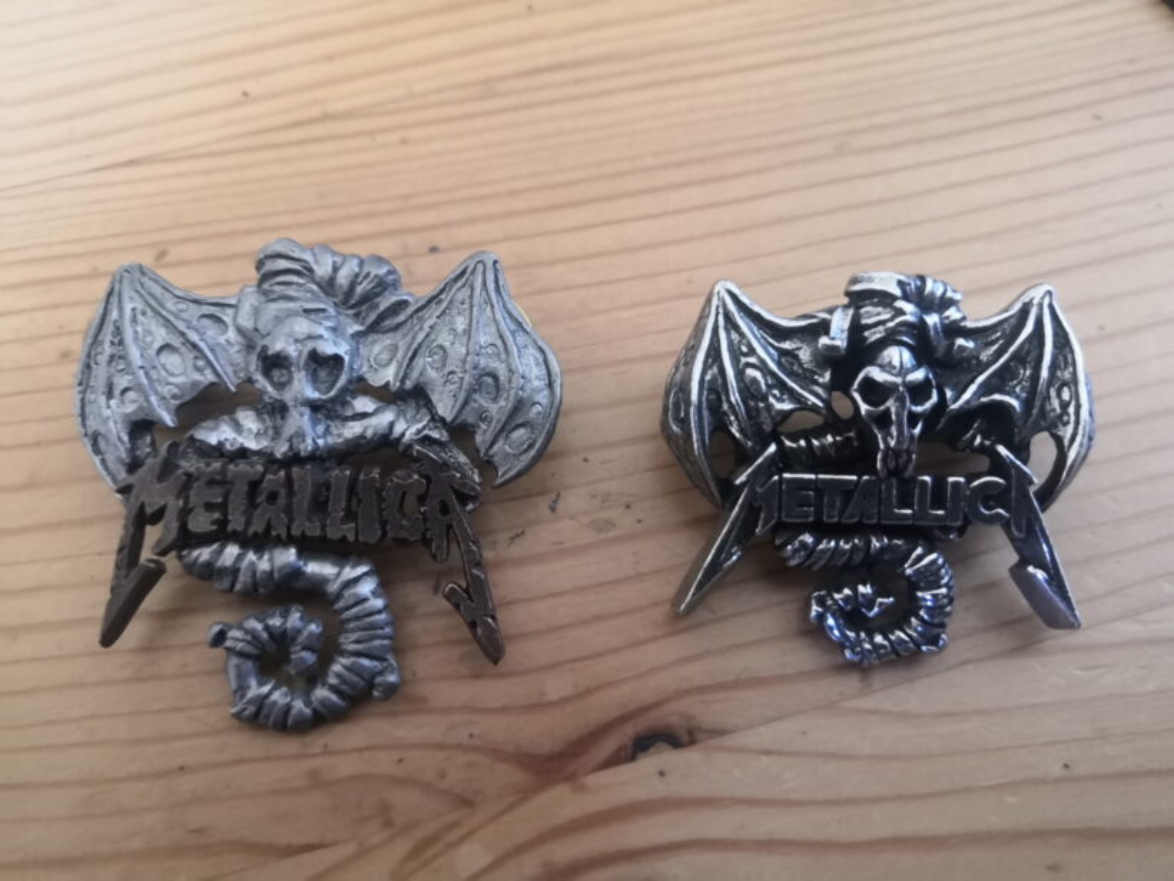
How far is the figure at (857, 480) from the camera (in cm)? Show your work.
Endpoints: (662, 432), (1093, 432)
Real size ≈ 4.5 cm
Size in pixels = 1093 - 662 = 431 px
Focal length ≈ 920 px
Distance from the camera = focal length * real size / size in pixels = 920 * 4.5 / 431 = 9.6 cm
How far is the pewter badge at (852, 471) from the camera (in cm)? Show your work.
Endpoints: (663, 435), (1093, 435)
Real size ≈ 4.5 cm
Size in pixels = 1093 - 663 = 430 px
Distance from the camera = focal length * real size / size in pixels = 920 * 4.5 / 430 = 9.6 cm
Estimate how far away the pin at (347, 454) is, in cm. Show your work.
Endpoints: (285, 238), (285, 731)
Real size ≈ 5.1 cm
Size in pixels = 731 - 238 = 493 px
Distance from the camera = focal length * real size / size in pixels = 920 * 5.1 / 493 = 9.5 cm
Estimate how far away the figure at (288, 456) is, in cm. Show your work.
Endpoints: (294, 241), (294, 731)
Real size ≈ 5.1 cm
Size in pixels = 731 - 241 = 490 px
Distance from the camera = focal length * real size / size in pixels = 920 * 5.1 / 490 = 9.6 cm
